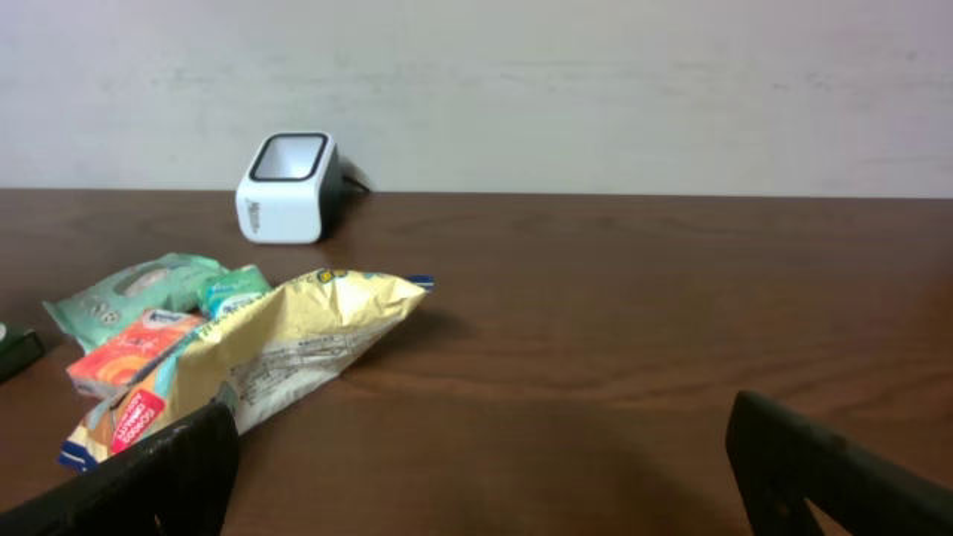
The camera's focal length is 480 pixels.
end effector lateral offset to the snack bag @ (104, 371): 10 inches to the left
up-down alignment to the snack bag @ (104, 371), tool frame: 5 inches down
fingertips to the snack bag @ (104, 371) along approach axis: 7 inches
